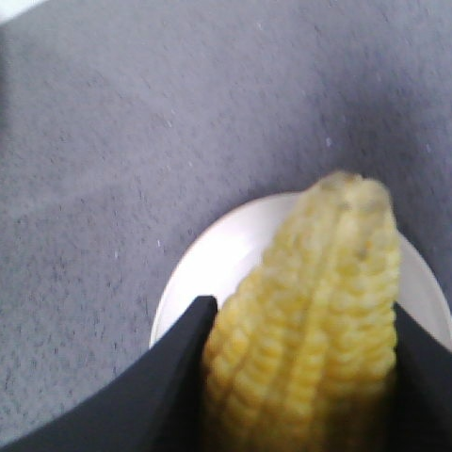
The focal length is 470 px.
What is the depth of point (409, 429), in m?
0.068
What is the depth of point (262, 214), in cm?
32.0
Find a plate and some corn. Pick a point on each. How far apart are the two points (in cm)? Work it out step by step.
Plate: at (229, 249), depth ≈ 32.7 cm
Corn: at (300, 358), depth ≈ 8.3 cm
Offset in the image plane ≈ 4.3 cm
Depth offset = 32.7 − 8.3 = 24.4 cm
Straight-line distance = √(offset in the image plane² + depth offset²) = √(4.3² + 24.4²) = 24.8 cm
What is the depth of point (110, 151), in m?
0.417
